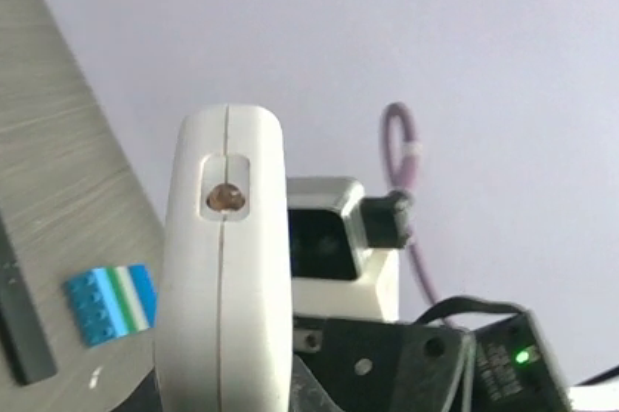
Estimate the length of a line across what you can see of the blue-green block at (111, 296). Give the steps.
Physical size ≈ 6.5 cm
Opposite edges: (102, 267), (124, 336)
Size in the image = √((124 − 102)² + (336 − 267)²) = 72 px
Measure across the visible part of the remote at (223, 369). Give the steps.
Physical size ≈ 1.6 cm
Opposite edges: (157, 369), (290, 369)
Size in the image = 290 − 157 = 133 px
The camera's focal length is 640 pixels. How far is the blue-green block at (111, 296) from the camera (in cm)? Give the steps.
Distance = focal length × physical size / size in the image = 640 × 6.5 / 72 = 57.8 cm
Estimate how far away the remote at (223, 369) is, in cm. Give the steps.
Distance = focal length × physical size / size in the image = 640 × 1.6 / 133 = 7.7 cm
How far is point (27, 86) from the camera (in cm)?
63.1
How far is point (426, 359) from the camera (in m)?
0.23
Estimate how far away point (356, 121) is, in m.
0.74
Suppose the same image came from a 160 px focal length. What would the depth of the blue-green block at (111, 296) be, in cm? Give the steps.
Distance = focal length × physical size / size in the image = 160 × 6.5 / 72 = 14.4 cm
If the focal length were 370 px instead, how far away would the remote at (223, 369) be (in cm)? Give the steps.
Distance = focal length × physical size / size in the image = 370 × 1.6 / 133 = 4.5 cm
